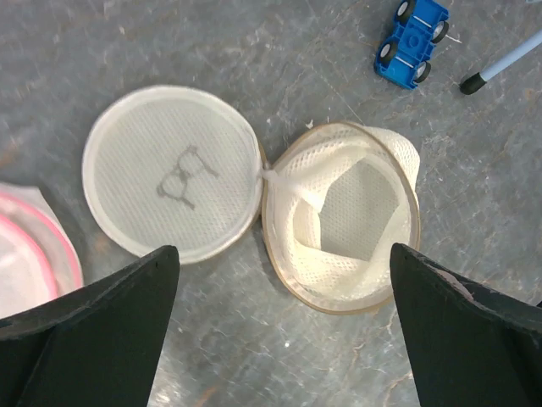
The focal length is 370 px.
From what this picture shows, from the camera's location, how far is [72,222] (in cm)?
31.4

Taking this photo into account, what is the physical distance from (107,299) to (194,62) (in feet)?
1.014

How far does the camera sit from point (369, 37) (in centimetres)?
42.1

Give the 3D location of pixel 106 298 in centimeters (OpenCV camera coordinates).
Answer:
(-4.0, 2.3, 9.1)

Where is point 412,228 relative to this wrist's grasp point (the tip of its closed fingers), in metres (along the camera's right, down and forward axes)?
(0.116, 0.002, 0.157)

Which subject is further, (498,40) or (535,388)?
(498,40)

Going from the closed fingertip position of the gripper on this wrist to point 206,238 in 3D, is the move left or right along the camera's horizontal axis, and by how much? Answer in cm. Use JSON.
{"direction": "left", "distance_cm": 6.5}

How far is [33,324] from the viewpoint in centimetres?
7.5

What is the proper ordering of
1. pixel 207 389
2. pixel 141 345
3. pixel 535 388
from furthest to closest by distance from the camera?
pixel 207 389 > pixel 141 345 > pixel 535 388

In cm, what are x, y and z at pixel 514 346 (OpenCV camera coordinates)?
(4.5, 2.6, 6.5)

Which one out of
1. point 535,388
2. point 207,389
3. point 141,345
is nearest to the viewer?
point 535,388

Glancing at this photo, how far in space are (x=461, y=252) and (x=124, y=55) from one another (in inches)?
17.05

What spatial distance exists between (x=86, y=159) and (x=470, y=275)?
44.9 centimetres

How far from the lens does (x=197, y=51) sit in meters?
0.356

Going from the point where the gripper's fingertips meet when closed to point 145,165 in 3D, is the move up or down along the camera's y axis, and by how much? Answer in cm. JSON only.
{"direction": "up", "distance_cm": 5.3}

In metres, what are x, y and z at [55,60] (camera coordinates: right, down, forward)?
(-0.183, -0.121, 0.317)

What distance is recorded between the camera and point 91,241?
31.8 centimetres

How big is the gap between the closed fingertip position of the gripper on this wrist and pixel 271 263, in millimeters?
208

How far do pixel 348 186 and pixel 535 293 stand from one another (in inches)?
12.89

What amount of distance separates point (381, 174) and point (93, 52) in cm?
30.9

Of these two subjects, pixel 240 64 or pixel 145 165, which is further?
pixel 240 64

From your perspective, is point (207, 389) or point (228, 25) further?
point (228, 25)

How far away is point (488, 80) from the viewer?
43.8 cm

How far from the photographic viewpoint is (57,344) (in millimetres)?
71

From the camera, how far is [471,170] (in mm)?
461

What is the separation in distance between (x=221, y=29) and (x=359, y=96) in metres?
0.165

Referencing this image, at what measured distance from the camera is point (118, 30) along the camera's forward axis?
33.4 centimetres
